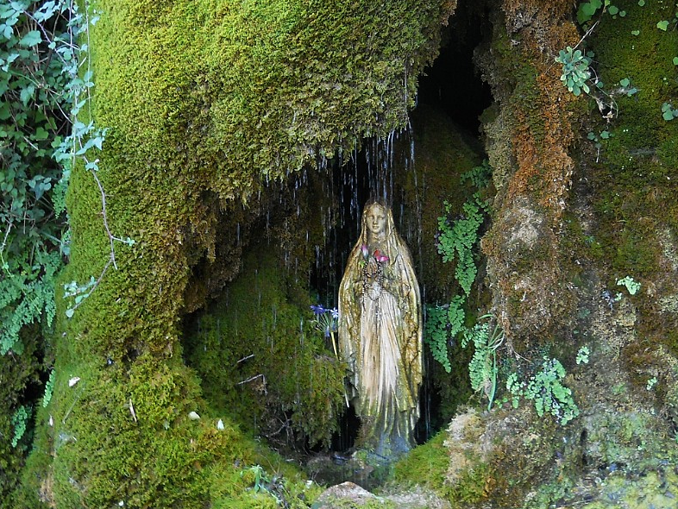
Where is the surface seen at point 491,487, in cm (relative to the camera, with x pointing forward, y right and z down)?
(377, 84, 129)

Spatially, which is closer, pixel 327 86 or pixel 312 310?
pixel 327 86

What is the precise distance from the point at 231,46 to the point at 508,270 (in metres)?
1.99

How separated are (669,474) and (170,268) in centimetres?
305

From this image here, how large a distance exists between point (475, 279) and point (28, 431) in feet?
10.1

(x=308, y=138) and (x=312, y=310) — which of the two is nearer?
(x=308, y=138)

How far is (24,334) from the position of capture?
14.5 ft

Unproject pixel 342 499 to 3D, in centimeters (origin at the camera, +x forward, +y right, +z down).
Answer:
(367, 2, 132)

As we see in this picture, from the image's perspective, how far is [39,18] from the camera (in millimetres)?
3936

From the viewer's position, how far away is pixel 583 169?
409 cm

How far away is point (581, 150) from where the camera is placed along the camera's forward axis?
4.07m

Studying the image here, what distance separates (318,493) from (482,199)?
2153 millimetres

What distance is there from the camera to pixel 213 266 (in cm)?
420

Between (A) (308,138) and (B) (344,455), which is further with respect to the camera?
(B) (344,455)

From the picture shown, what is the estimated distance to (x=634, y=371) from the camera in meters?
3.98

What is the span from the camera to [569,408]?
3906mm

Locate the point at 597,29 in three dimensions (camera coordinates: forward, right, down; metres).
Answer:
(4.00, 1.54, -1.34)

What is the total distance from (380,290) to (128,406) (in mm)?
1629

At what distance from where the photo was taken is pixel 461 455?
12.6ft

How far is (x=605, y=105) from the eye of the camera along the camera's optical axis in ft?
13.2

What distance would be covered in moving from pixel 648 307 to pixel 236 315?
8.27ft
